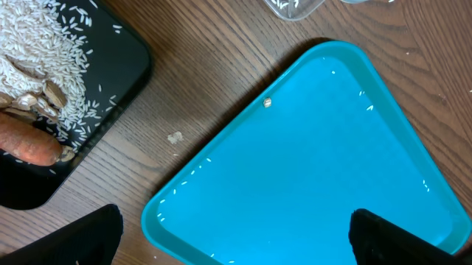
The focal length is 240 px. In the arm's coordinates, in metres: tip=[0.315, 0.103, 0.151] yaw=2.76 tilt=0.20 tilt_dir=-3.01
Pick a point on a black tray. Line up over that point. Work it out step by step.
Black tray: pixel (119, 70)
Where the gripper would land: (208, 111)
Offset right in the image: about -0.078 m
Offset up in the image: about 0.042 m
Image right, in the arm's axes = (cos(yaw), sin(yaw)) = (cos(2.76), sin(2.76)) = (-0.928, 0.372)
Image up, in the arm's axes = (-sin(yaw), cos(yaw)) = (-0.372, -0.928)
Move = offset right * image right + offset up * image up = -0.078 * (-0.928, 0.372) + 0.042 * (-0.372, -0.928) = (0.057, -0.068) m
New position = tip + move = (0.315, 0.103) + (0.057, -0.068) = (0.372, 0.035) m
Distance to move = sqrt(0.057^2 + (-0.068)^2) = 0.089 m
Lined up before moving (within 0.02 m)? 0.089 >= 0.02, so no
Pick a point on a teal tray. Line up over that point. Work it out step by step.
Teal tray: pixel (320, 155)
Where the gripper would land: (208, 111)
Offset right in the image: about 0.129 m
Offset up in the image: about -0.057 m
Image right, in the arm's axes = (cos(yaw), sin(yaw)) = (cos(2.76), sin(2.76)) = (-0.928, 0.372)
Image up, in the arm's axes = (-sin(yaw), cos(yaw)) = (-0.372, -0.928)
Move = offset right * image right + offset up * image up = 0.129 * (-0.928, 0.372) + (-0.057) * (-0.372, -0.928) = (-0.099, 0.101) m
New position = tip + move = (0.315, 0.103) + (-0.099, 0.101) = (0.216, 0.204) m
Distance to move = sqrt((-0.099)^2 + 0.101^2) = 0.141 m
Lined up before moving (within 0.02 m)? 0.141 >= 0.02, so no
